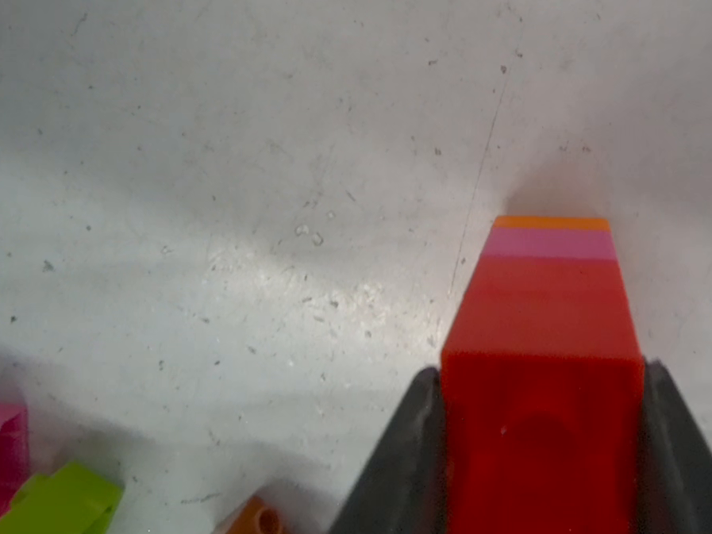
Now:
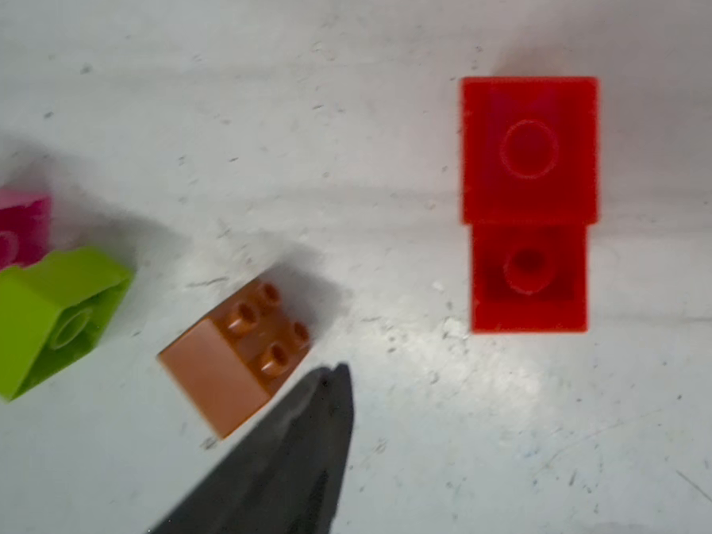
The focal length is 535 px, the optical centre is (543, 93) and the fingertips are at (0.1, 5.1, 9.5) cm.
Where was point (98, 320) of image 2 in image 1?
out of view
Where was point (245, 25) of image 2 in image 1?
[216, 208]
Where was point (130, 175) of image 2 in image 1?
[107, 383]
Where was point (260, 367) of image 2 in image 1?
out of view
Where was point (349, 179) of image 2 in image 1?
[350, 381]
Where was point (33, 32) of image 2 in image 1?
out of view
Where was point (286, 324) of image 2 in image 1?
out of view
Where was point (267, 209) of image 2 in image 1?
[259, 416]
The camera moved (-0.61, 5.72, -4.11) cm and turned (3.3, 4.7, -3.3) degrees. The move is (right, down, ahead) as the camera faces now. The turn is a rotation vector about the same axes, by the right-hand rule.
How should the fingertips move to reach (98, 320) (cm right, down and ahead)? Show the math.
In image 1: out of view, so can't triangulate
Depth ≈ 18.4 cm
Right of the camera ≈ -15.3 cm
Down from the camera ≈ 7.3 cm
Offset = (right, down, depth) - fingertips = (-15.3, 7.3, 18.4) - (0.1, 5.1, 9.5) = (-15.4, 2.2, 8.9) cm
Between the fingers? no
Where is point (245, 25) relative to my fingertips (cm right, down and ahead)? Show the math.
In image 1: (216, 208)
Lens distortion: small
With the camera's turn undone = (216, 208) rotated by (-3.3, -4.7, 3.3) degrees = (140, 226)
Shift in y = 226 - 25 = 201 px
Pixels from centre = 226 - 93 = 133 px
Depth = (focal length × move down - pixels from centre × move ahead) / shift = (535 × 5.72 - 133 × (-4.11)) / 201 = (3060.2 - (-546.63)) / 201 = 3606.83 / 201 = 17.9 cm
Right of the camera ≈ -9.9 cm
Down from the camera ≈ -2.1 cm
Offset = (right, down, depth) - fingertips = (-9.9, -2.1, 17.9) - (0.1, 5.1, 9.5) = (-10.0, -7.2, 8.4) cm
Between the fingers? no
